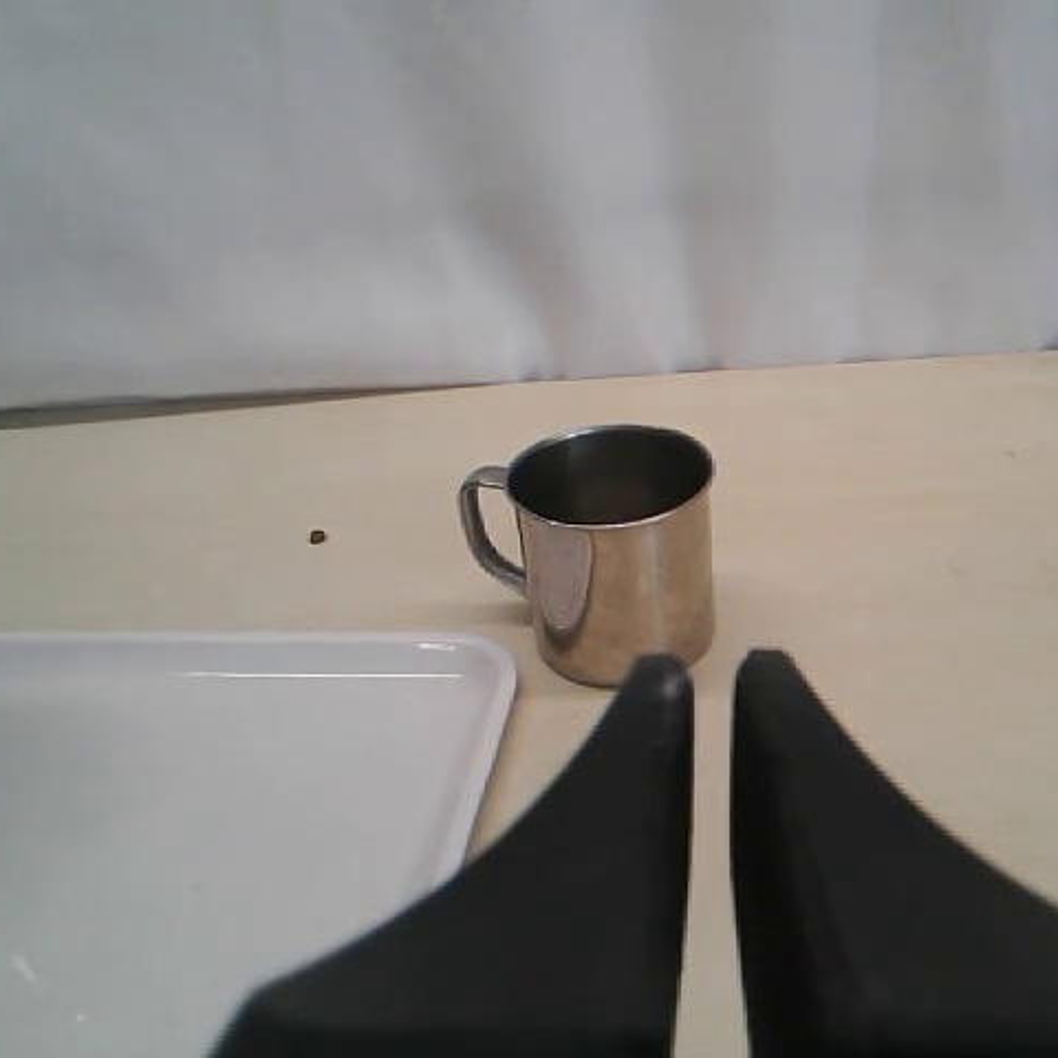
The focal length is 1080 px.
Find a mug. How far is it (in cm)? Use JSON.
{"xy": [611, 501], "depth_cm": 46.7}
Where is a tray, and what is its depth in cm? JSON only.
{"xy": [203, 805], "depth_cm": 38.9}
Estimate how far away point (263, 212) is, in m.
0.632
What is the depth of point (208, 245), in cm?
63.9
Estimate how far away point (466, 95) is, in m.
0.602
